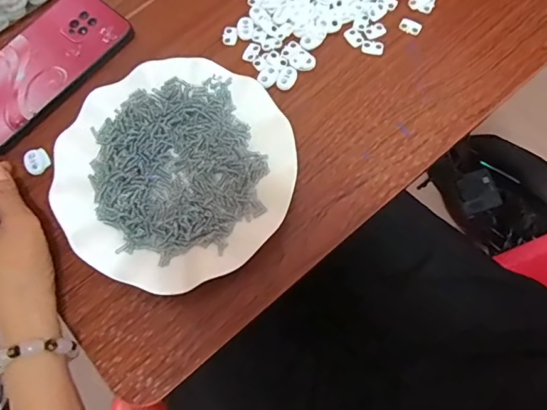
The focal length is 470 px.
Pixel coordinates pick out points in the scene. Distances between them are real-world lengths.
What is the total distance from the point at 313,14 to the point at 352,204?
0.178m

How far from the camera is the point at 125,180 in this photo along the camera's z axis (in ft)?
1.211

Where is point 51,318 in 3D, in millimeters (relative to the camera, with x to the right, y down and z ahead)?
(-151, 77, 321)

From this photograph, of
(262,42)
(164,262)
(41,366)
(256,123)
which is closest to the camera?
(41,366)

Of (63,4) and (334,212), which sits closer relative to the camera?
(334,212)

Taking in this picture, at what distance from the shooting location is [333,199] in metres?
0.375

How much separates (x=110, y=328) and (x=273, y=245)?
0.137 m

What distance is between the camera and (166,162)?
1.252 feet

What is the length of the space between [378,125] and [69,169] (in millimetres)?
253

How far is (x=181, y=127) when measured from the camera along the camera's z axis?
1.268 ft

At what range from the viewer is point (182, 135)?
38.5 cm

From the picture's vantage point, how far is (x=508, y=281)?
457 mm

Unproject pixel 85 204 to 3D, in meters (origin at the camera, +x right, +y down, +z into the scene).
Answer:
(-0.146, -0.001, 0.365)

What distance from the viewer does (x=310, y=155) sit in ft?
1.271

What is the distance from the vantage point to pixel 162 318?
0.352m

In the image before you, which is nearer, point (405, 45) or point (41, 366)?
point (41, 366)

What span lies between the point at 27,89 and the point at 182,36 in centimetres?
14.3

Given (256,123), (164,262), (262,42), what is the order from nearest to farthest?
(164,262)
(256,123)
(262,42)

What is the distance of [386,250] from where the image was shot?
1.527 feet

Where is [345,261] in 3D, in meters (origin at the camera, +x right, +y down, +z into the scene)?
(0.070, 0.055, 0.461)

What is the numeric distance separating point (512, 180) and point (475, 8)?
530 millimetres

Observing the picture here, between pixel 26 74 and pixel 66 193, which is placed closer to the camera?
pixel 66 193

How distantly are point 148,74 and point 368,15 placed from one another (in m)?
0.203
